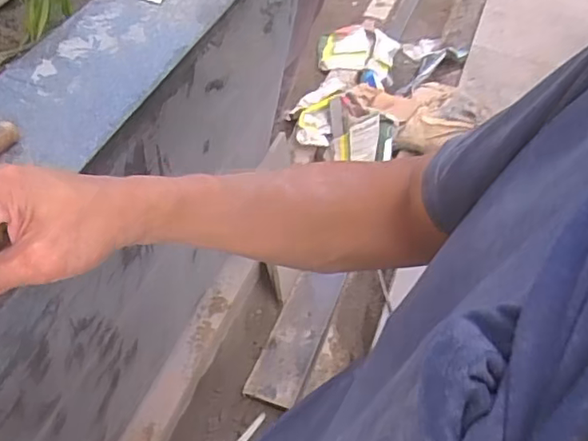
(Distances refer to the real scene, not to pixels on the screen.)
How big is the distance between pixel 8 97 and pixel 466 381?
740 mm

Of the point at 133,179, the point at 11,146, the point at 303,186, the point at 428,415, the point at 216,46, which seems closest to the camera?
the point at 428,415

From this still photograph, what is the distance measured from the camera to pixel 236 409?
1.805m

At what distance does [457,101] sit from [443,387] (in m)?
2.620

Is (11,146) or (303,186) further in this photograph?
(11,146)

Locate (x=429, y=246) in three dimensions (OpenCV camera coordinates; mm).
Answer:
(97, 21, 445)

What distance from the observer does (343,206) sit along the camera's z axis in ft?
1.339

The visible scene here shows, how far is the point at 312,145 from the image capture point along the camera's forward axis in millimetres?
2368

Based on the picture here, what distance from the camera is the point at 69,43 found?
0.839m

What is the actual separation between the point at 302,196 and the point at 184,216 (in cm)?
8.8

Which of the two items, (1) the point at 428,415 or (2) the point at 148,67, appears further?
(2) the point at 148,67

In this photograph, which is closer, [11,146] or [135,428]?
[11,146]

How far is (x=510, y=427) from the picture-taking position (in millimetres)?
152

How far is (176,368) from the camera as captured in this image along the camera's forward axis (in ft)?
5.083

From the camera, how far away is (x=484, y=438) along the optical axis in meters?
0.153

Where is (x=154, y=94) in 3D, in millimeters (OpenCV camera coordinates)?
(-207, -184, 795)

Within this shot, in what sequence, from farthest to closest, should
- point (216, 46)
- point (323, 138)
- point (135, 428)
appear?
point (323, 138), point (135, 428), point (216, 46)

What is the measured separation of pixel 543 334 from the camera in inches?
6.13

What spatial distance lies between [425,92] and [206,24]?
1934 mm

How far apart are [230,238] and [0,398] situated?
49.3 centimetres

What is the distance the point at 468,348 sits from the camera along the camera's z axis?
161mm

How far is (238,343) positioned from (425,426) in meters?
1.873

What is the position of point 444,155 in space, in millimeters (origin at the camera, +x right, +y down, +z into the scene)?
(91, -40, 378)
